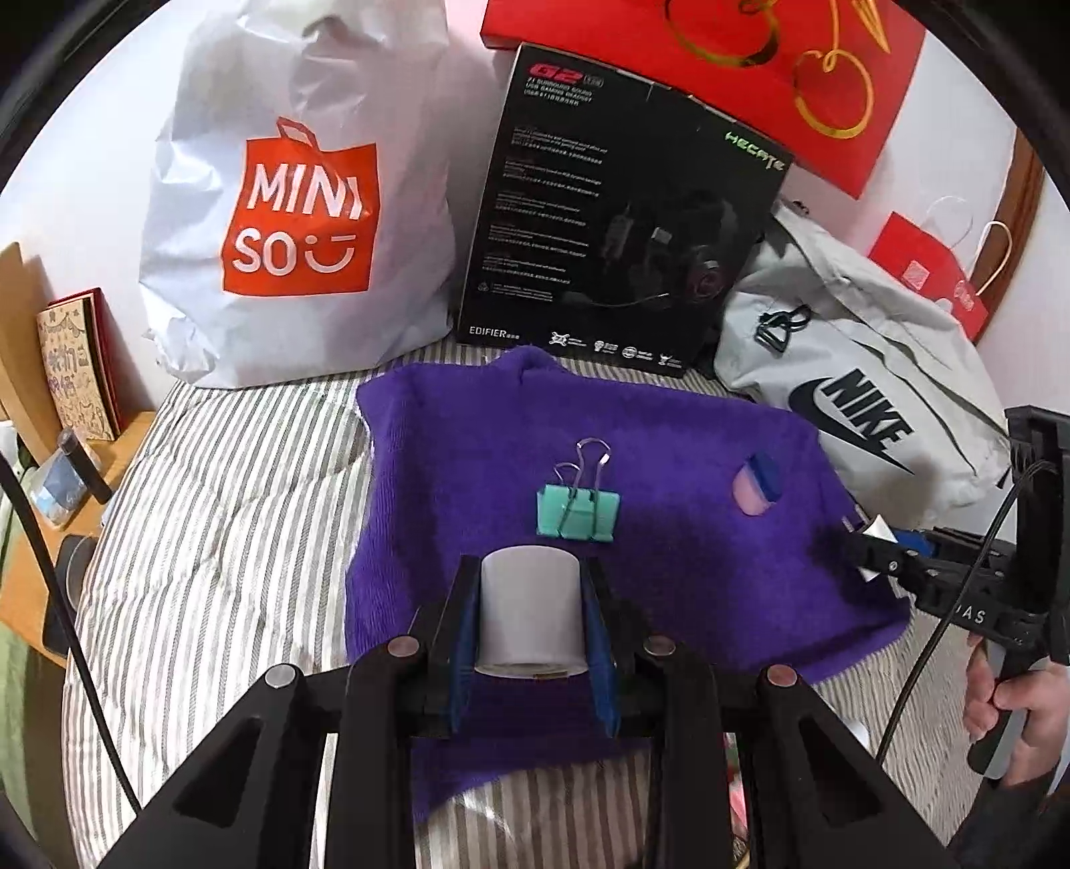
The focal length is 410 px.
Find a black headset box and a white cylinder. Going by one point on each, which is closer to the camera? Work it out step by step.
Black headset box: pixel (626, 206), depth ≈ 23.3 cm
White cylinder: pixel (529, 595), depth ≈ 9.7 cm
Compare the depths: 9.7 < 23.3
Closer: white cylinder
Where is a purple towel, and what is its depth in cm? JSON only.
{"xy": [466, 442], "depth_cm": 23.2}
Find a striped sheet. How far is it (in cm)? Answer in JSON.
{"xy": [217, 577], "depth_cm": 15.8}
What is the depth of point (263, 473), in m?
0.203
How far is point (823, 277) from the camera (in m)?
0.231
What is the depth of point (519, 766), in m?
0.138
